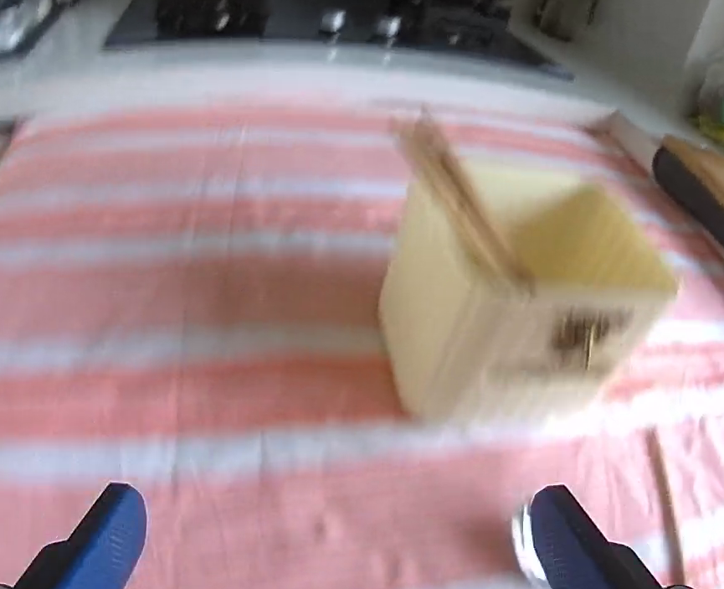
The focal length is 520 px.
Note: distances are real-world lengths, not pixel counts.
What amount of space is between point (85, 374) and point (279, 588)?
0.184 metres

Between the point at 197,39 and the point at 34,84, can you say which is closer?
the point at 34,84

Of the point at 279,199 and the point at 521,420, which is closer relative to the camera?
the point at 521,420

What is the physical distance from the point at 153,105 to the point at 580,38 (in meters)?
1.011

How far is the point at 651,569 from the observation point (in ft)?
0.883

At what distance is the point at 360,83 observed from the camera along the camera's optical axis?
0.633 m

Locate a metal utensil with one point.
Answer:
(521, 540)

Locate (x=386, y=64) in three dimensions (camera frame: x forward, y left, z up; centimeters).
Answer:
(65.0, -3.5, 31.1)

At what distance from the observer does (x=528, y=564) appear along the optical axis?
25.7 centimetres

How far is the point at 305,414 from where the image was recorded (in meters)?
0.313

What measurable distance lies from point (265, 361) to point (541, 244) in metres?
0.219

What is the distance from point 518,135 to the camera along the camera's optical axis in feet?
2.236

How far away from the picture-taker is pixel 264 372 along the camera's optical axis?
0.329 meters

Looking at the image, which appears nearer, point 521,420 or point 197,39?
point 521,420

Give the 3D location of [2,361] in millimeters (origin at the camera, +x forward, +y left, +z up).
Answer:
(291, 247, -40)

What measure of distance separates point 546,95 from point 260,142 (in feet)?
1.449

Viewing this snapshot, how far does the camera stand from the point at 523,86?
0.701 m

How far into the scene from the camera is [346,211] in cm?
47.1
